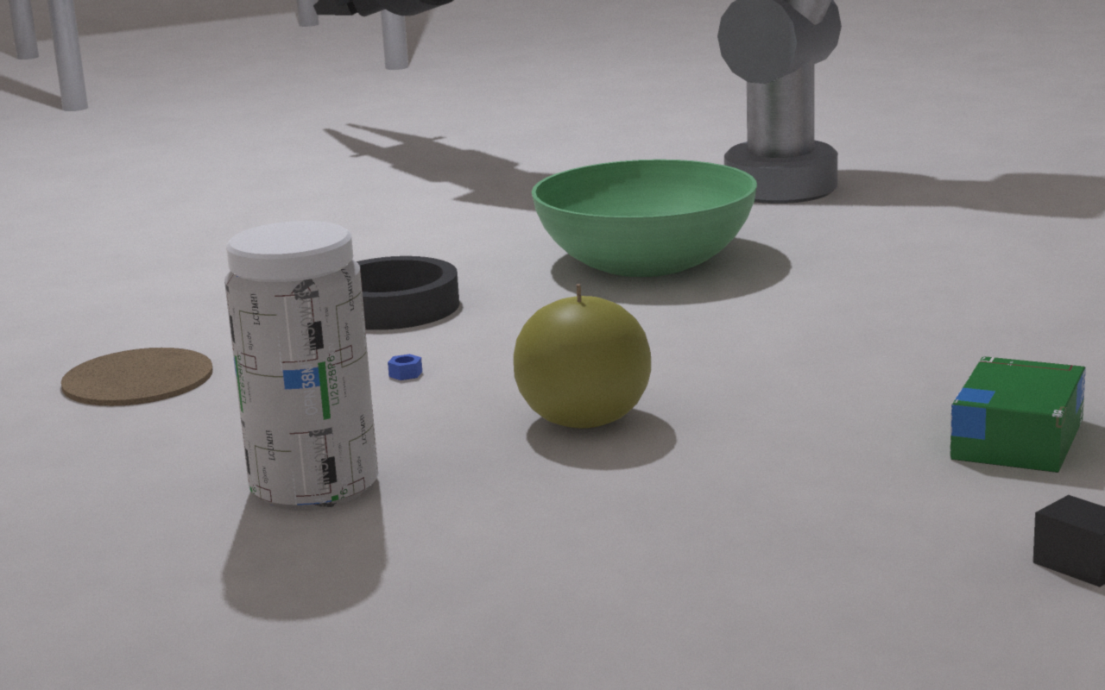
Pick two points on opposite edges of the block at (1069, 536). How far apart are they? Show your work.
Real span ≈ 3.9 cm
Opposite edges: (1068, 576), (1072, 496)
Span in the image = √((1072 − 1068)² + (576 − 496)²) = 80 px
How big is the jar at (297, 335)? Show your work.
Real span ≈ 15.4 cm
Opposite edges: (287, 221), (313, 509)
Span in the image = √((313 − 287)² + (509 − 221)²) = 289 px
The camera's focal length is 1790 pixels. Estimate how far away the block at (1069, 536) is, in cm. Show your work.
Depth = focal length × real span ÷ span in the image = 1790 × 3.9 ÷ 80 = 87.3 cm
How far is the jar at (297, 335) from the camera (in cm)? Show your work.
Depth = focal length × real span ÷ span in the image = 1790 × 15.4 ÷ 289 = 95.4 cm
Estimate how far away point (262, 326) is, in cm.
91.9
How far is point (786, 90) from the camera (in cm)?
147.1
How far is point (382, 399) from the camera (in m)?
1.107
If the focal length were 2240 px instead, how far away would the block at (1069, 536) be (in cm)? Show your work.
Depth = focal length × real span ÷ span in the image = 2240 × 3.9 ÷ 80 = 109.2 cm
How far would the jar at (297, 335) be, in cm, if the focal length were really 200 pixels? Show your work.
Depth = focal length × real span ÷ span in the image = 200 × 15.4 ÷ 289 = 10.7 cm
